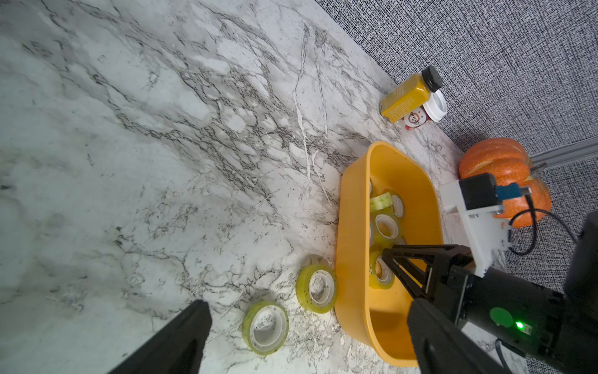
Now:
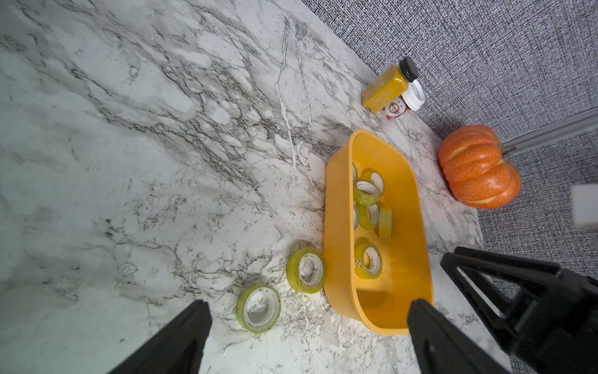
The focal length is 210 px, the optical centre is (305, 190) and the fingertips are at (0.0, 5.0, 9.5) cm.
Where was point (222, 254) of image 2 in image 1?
[231, 267]
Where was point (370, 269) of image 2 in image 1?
[385, 288]
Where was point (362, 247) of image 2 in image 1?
[377, 265]
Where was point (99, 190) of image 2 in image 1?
[112, 197]
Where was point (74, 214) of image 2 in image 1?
[86, 221]
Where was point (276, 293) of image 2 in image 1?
[284, 311]
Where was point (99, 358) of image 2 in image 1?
[100, 373]
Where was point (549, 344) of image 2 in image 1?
out of view
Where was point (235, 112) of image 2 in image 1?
[251, 120]
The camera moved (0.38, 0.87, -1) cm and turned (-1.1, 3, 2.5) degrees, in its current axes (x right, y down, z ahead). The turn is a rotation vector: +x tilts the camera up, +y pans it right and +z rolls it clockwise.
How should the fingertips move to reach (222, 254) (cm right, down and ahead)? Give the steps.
Same point in image 1: (231, 267)
Lens distortion: small
With the camera's turn undone = (231, 267) rotated by (1.1, -3, -2.5) degrees = (222, 267)
Shift in y = 267 − 254 = 13 px
Pixels from centre = 267 − 190 = 77 px
Depth = (focal length × move down − pixels from centre × move ahead) ÷ shift = (210 × 0.87 − 77 × (-1)) ÷ 13 = (182.7 − (-77)) ÷ 13 = 259.7 ÷ 13 = 20.0 cm
Right of the camera ≈ -7.9 cm
Down from the camera ≈ 5.7 cm
Offset = (right, down, depth) − fingertips = (-7.9, 5.7, 20.0) − (0.0, 5.0, 9.5) = (-7.9, 0.7, 10.5) cm
Between the fingers? no
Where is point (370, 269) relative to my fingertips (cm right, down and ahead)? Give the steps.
Same point in image 1: (385, 288)
Lens distortion: small
With the camera's turn undone = (385, 288) rotated by (1.1, -3, -2.5) degrees = (376, 278)
Shift in y = 278 − 269 = 9 px, too small to triangulate
Depth by eye ≈ 30.6 cm
Right of the camera ≈ 9.5 cm
Down from the camera ≈ 10.7 cm
Offset = (right, down, depth) − fingertips = (9.5, 10.7, 30.6) − (0.0, 5.0, 9.5) = (9.5, 5.7, 21.1) cm
Between the fingers? no
